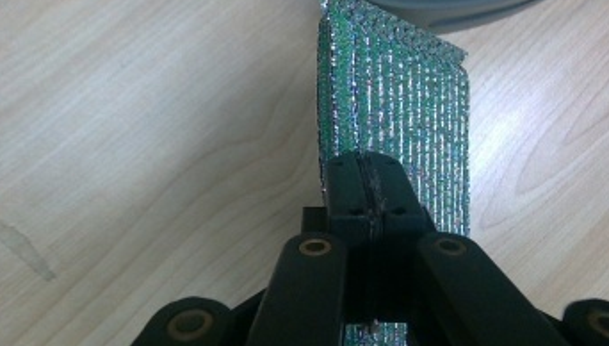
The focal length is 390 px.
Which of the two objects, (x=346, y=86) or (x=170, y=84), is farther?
(x=170, y=84)

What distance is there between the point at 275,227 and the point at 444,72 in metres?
0.109

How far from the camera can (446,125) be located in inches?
6.41

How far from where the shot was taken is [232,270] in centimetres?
19.7

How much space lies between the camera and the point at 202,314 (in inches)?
2.44

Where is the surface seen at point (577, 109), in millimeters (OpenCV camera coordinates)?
(153, -35, 207)

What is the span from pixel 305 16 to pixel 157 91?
0.271 feet

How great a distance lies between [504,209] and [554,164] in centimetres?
3.8

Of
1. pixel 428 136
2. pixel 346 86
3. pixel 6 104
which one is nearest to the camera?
pixel 346 86

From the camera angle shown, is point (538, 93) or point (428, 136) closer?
point (428, 136)

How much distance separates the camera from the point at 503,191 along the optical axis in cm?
20.5

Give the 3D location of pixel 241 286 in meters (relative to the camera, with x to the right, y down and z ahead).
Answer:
(-0.032, 0.057, 0.197)

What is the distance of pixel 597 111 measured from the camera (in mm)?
208

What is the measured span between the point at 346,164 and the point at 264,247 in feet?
0.336

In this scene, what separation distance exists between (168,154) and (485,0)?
0.182 m

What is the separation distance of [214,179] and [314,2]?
0.103 m

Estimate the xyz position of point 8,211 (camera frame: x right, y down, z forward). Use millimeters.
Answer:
(-140, 18, 189)

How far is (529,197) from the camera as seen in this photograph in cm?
20.6

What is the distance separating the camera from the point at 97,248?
0.631ft

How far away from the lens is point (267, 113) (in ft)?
0.645

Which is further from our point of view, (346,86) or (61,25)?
(61,25)

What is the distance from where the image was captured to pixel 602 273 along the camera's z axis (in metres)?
0.210

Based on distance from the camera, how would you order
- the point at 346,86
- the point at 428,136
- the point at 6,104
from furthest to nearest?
the point at 6,104
the point at 428,136
the point at 346,86
